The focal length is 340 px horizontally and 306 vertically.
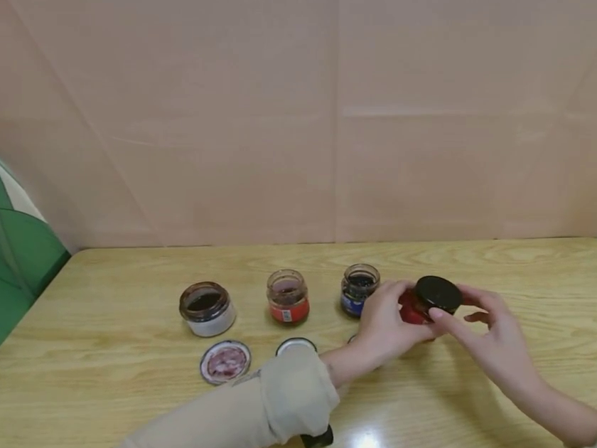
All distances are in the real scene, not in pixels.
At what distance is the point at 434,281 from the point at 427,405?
0.553 feet

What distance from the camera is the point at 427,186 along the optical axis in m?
0.53

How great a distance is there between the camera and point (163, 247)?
65.6cm

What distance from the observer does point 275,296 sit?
0.46 m

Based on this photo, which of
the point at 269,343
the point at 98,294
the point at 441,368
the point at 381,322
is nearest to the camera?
the point at 381,322

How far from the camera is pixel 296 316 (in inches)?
18.56

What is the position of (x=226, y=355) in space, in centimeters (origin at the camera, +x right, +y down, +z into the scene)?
(-9.7, 20.0, 46.7)

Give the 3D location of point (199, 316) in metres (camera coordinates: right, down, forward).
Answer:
(-0.134, 0.140, 0.471)

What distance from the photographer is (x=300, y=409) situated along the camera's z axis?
295 millimetres

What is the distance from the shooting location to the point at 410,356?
0.44m

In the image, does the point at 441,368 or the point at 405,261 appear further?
the point at 405,261

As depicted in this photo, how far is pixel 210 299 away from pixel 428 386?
330 millimetres

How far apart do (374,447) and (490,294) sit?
230mm

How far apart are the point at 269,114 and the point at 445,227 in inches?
14.89

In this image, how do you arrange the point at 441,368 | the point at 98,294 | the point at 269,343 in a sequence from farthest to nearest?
the point at 98,294 > the point at 269,343 > the point at 441,368

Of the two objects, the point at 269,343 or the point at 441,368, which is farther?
the point at 269,343

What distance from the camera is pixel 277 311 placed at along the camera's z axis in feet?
1.53

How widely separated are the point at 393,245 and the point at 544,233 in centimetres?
30.1

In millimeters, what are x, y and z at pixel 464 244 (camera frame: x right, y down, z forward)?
(315, 44, 610)

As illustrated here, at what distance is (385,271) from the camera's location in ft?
1.89

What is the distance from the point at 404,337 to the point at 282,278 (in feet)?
0.62

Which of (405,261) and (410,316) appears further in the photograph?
(405,261)

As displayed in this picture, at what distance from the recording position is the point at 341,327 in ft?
1.61
